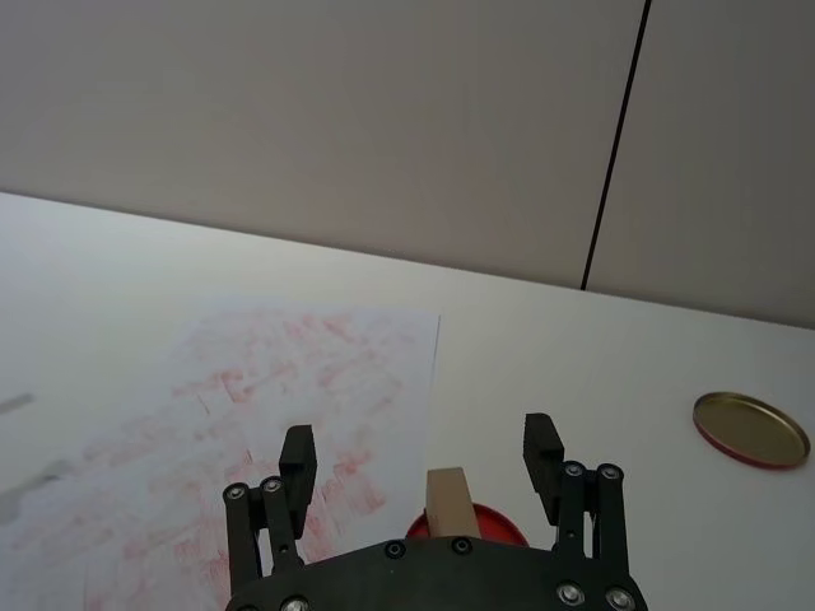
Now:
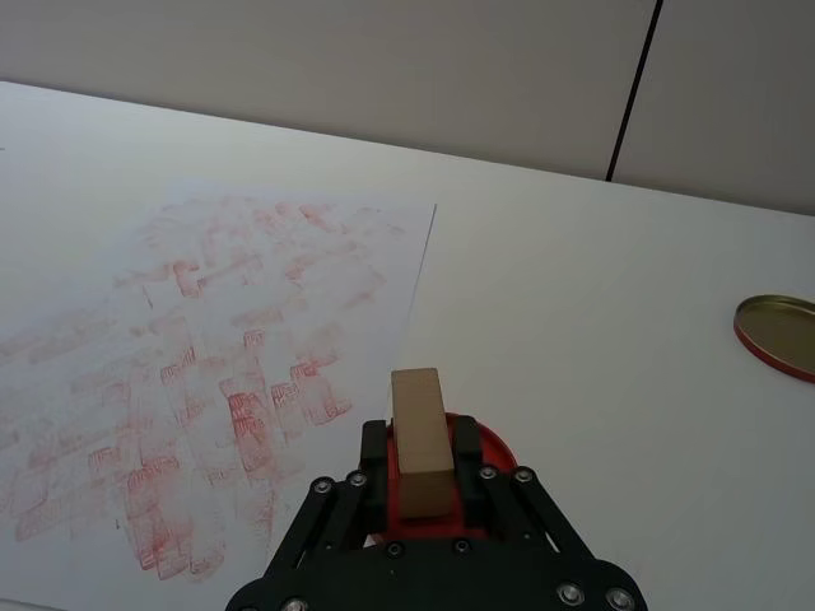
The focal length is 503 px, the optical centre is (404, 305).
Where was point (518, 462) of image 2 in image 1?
[530, 545]
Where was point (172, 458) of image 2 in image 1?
hidden
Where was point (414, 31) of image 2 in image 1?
[417, 171]
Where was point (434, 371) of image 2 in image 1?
[463, 470]
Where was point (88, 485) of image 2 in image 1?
[177, 574]
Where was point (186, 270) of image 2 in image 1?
[233, 379]
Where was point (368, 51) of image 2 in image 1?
[377, 185]
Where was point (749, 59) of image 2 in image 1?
[685, 200]
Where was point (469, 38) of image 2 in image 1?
[462, 178]
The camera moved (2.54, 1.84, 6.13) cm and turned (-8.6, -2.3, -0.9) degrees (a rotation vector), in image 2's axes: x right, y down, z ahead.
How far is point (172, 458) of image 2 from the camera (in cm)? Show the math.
Same point in image 1: hidden, so can't triangulate
Depth ≈ 20.9 cm
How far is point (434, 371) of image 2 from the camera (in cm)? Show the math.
Same point in image 1: (463, 470)
Lens distortion: small
With the camera's turn undone = (463, 470) rotated by (8.6, 2.3, 0.9) degrees = (479, 391)
Parallax in x = 479 - 434 = 45 px
Pixels from centre = 479 - 404 = 75 px
Depth = (focal length * move right - pixels from centre * move ahead) / parallax = (503 * 2.54 - 75 * 6.13) / 45 = (1277.62 - 459.75) / 45 = 817.87 / 45 = 18.2 cm
